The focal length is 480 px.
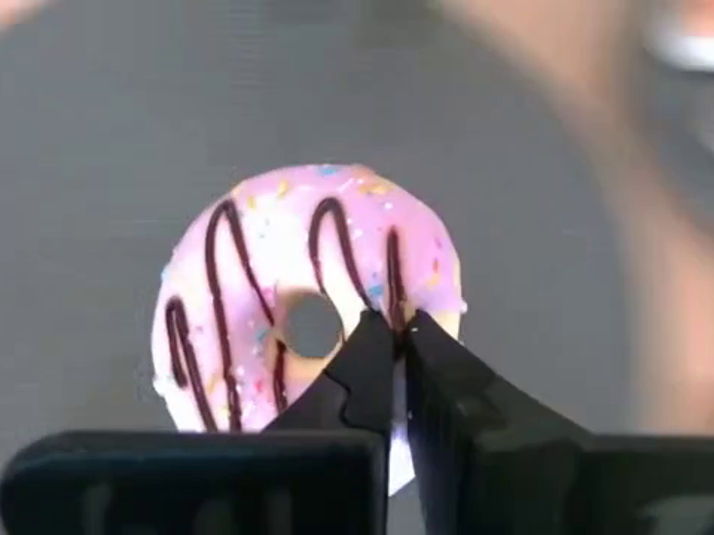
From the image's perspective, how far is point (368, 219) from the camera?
0.371 ft

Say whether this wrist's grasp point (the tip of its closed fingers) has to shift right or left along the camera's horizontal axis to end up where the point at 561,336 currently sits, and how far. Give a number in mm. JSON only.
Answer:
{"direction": "right", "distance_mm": 76}

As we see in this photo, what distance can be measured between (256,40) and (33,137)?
116 millimetres

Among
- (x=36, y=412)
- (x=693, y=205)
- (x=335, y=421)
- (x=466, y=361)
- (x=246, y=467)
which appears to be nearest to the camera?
(x=246, y=467)

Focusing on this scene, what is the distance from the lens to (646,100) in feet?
0.788

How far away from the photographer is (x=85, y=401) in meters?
0.188

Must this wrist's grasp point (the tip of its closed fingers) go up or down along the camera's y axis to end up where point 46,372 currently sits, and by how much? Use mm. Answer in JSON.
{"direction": "down", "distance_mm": 24}

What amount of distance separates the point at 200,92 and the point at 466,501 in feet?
0.736

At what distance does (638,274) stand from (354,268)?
15.9cm

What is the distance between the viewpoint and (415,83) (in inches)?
9.35

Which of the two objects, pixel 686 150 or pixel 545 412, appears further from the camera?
pixel 686 150

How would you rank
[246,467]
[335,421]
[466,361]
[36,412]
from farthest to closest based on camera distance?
[36,412] → [466,361] → [335,421] → [246,467]

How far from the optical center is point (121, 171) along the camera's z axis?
21.8cm

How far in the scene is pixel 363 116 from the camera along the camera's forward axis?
0.758ft

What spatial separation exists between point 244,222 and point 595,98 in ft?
0.671

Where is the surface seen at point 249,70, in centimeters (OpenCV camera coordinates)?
(-5.3, -9.7, 23.7)

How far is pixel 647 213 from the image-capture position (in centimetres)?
22.1

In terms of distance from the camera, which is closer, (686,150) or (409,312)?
(409,312)

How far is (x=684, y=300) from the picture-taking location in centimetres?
21.0

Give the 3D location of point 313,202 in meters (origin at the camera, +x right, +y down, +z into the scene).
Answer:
(-0.010, -0.015, 0.114)

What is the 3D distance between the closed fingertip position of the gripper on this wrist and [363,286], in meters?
0.016

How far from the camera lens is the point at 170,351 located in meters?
0.116

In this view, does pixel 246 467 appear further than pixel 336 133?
No

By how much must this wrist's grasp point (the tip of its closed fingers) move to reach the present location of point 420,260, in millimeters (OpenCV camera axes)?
(6, -20, 3)

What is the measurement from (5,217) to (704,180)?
32.0 centimetres

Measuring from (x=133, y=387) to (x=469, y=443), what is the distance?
0.168 metres

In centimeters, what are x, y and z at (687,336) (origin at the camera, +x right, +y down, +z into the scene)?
(14.0, 2.9, 20.5)
